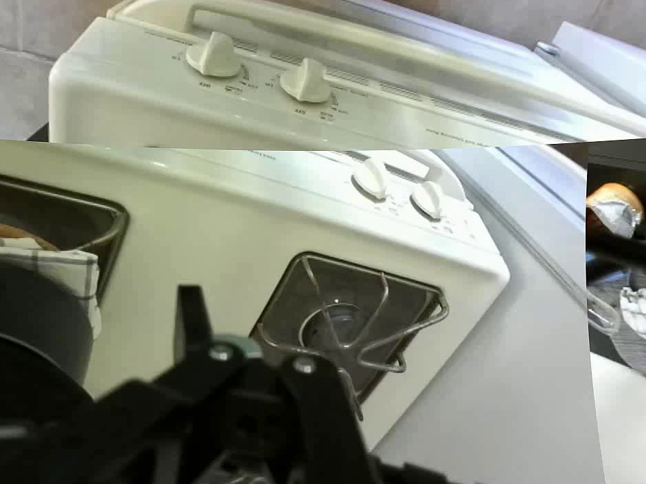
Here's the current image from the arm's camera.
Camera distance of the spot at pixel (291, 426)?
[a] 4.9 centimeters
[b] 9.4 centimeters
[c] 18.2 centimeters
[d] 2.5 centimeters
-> [b]
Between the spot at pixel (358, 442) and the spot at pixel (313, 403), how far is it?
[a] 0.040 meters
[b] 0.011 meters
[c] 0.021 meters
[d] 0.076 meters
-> [b]
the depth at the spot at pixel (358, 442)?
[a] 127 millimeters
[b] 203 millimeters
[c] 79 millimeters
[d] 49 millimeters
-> [c]
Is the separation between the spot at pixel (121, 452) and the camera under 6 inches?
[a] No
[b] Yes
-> [b]
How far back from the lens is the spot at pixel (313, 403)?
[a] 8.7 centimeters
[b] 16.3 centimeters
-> [a]
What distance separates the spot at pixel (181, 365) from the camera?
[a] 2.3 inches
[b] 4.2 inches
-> [b]
